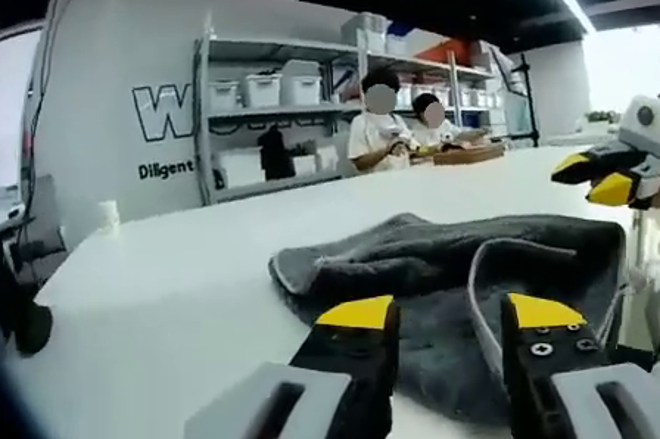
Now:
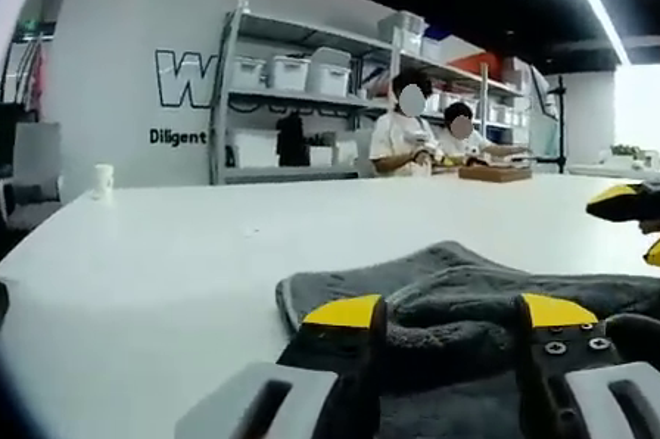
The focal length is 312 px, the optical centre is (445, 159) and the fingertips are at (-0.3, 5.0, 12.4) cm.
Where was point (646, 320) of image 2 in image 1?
[529, 245]
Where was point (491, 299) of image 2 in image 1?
[417, 242]
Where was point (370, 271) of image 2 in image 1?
[342, 243]
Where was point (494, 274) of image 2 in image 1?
[422, 227]
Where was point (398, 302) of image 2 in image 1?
[357, 254]
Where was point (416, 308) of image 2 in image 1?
[369, 255]
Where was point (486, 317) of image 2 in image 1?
[413, 254]
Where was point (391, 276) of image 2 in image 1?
[358, 244]
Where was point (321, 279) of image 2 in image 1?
[303, 253]
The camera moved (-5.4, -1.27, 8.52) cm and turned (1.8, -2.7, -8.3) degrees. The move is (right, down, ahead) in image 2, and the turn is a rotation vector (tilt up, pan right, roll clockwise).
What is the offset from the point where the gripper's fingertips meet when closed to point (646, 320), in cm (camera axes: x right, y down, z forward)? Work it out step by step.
Match in image 1: (529, 245)
Lens distortion: too large to triangulate
Estimated depth ≈ 13.0 cm
Right of the camera ≈ 11.2 cm
Down from the camera ≈ 9.0 cm
Offset = (right, down, depth) − fingertips = (11.2, 9.0, 13.0) − (-0.3, 5.0, 12.4) = (11.5, 4.0, 0.6) cm
Is that point where the fingertips would close? no
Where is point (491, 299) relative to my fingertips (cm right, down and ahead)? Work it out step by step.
Match in image 1: (417, 242)
Lens distortion: small
Without the rotation = (417, 242) rotated by (-1.8, 2.7, 8.3) degrees = (419, 248)
Shift in x = 419 − 491 = -72 px
Pixels from centre = 419 − 445 = -26 px
Depth = (focal length × move right − pixels from centre × move ahead) / shift = (312 × (-5.4) − (-26) × 8.52) / (-72) = (-1684.8 − (-221.52)) / (-72) = -1463.28 / (-72) = 20.3 cm
Right of the camera ≈ 3.2 cm
Down from the camera ≈ 9.9 cm
Offset = (right, down, depth) − fingertips = (3.2, 9.9, 20.3) − (-0.3, 5.0, 12.4) = (3.5, 4.9, 7.9) cm
Is that point where the fingertips would close? no
